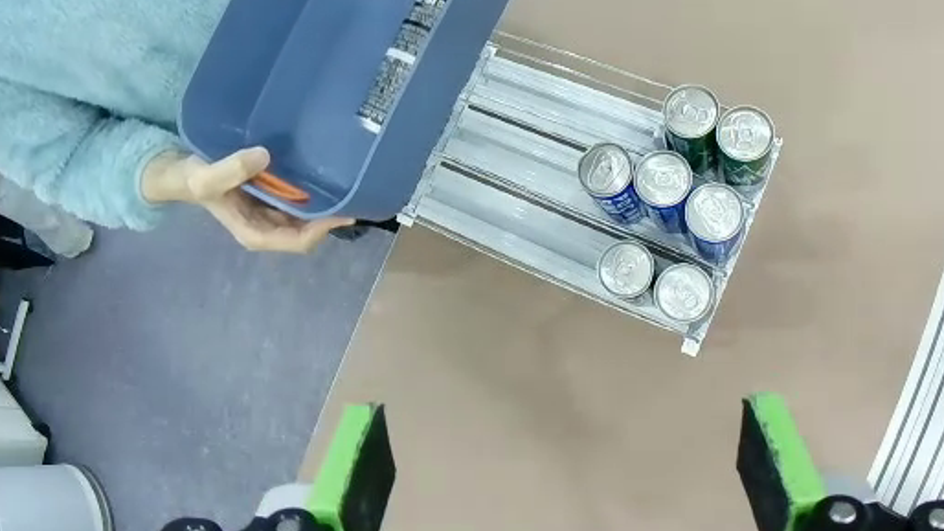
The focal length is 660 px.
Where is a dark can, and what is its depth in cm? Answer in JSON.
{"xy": [663, 180], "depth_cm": 56.9}
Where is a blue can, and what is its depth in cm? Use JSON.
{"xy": [606, 164], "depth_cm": 58.7}
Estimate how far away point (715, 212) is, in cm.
55.2
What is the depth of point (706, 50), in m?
0.738
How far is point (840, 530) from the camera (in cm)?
9.1
